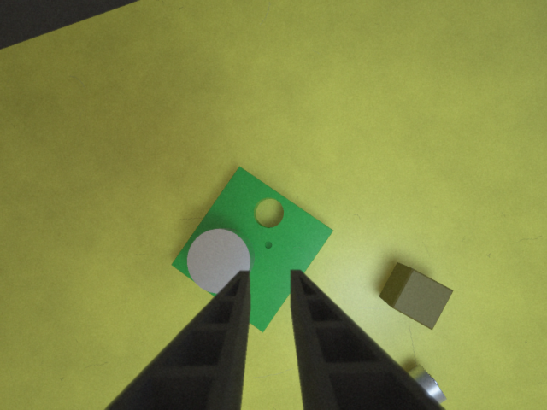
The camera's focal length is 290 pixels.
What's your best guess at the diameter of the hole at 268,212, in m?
0.024
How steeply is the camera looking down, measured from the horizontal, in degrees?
85
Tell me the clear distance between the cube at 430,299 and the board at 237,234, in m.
0.059
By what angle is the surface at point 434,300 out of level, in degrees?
0
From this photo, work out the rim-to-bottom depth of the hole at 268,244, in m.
0.004
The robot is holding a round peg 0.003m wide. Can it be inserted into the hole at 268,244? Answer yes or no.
Yes
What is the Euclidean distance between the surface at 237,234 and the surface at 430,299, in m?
0.143
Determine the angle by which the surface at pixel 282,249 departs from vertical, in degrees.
90
